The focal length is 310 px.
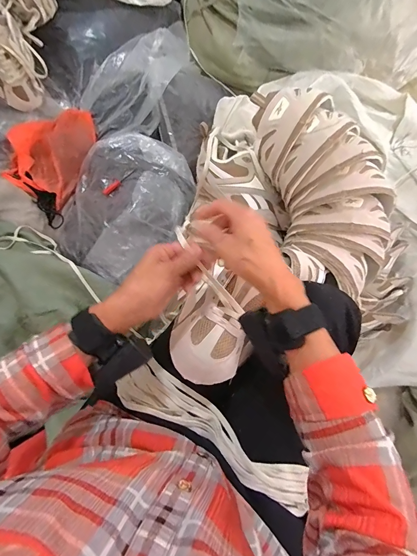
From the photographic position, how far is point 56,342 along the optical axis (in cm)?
33.3

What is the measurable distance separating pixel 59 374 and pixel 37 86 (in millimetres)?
848

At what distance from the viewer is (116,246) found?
0.690m

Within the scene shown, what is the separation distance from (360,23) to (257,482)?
1005 mm

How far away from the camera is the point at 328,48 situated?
2.567ft

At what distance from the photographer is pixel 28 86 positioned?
31.95 inches

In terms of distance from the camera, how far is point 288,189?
50.9 cm

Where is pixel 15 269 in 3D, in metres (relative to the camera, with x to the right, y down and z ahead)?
(-0.415, -0.018, 0.671)

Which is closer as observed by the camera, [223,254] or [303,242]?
[223,254]

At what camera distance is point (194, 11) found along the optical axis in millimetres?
916

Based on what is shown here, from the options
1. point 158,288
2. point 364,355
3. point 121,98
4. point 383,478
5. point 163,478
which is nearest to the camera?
point 383,478

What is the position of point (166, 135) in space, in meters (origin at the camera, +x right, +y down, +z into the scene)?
(-0.114, -0.388, 0.844)

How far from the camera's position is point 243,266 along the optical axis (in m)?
0.302

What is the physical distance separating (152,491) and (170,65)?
3.295ft

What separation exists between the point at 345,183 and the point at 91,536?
1.669 ft

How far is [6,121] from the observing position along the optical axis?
2.682 ft

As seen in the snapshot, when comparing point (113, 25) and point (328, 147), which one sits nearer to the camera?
point (328, 147)

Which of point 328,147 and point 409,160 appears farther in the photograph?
point 409,160

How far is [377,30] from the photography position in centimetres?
76.5

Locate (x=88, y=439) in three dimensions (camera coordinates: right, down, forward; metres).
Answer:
(-0.149, 0.201, 0.387)

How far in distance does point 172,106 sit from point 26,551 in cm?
87.9

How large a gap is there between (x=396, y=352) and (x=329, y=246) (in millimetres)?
378

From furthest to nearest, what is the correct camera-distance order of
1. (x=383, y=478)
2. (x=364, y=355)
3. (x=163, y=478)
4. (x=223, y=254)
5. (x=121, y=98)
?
(x=121, y=98) > (x=364, y=355) > (x=223, y=254) > (x=163, y=478) > (x=383, y=478)
